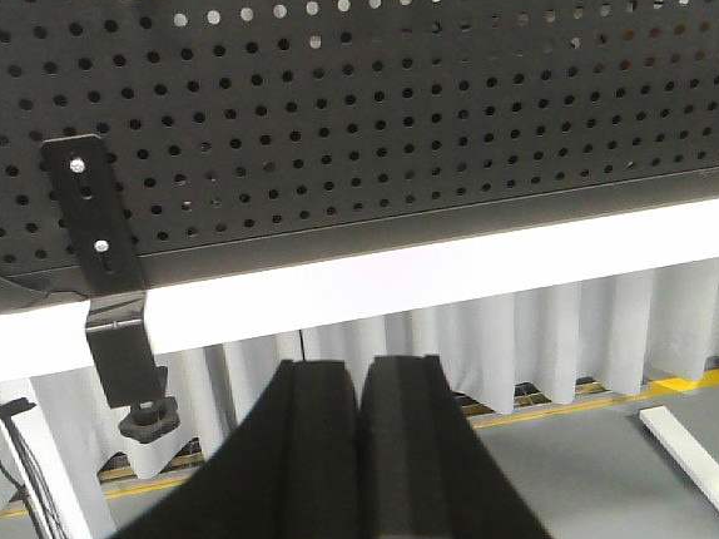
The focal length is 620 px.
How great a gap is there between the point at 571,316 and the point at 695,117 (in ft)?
3.294

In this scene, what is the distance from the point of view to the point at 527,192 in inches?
15.13

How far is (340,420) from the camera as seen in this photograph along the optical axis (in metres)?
0.096

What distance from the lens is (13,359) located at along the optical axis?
1.119ft

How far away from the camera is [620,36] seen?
34.7 centimetres

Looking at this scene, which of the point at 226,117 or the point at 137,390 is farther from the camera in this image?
the point at 137,390

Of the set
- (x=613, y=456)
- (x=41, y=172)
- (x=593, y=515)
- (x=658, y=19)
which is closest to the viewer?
(x=41, y=172)

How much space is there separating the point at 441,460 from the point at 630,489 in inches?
52.93

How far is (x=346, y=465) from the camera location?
86mm

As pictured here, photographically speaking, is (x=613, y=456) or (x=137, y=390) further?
(x=613, y=456)

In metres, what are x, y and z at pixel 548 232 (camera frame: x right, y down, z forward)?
(0.121, -0.024, 0.400)

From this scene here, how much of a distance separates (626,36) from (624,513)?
1.106 meters

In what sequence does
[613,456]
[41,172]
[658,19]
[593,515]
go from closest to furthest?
[41,172] → [658,19] → [593,515] → [613,456]

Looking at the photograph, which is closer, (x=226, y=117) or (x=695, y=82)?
(x=226, y=117)

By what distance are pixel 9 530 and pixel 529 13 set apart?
4.549 ft

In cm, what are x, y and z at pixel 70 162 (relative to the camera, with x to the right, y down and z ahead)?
(-14.8, -5.5, 31.7)

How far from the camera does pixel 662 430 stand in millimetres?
1353

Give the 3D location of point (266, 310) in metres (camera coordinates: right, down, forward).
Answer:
(-0.054, 0.024, 0.360)

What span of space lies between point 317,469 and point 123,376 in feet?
0.972

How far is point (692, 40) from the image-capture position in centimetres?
35.8

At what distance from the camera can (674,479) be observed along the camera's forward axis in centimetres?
126.8

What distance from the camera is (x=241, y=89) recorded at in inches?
12.53

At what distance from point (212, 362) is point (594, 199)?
37.46 inches
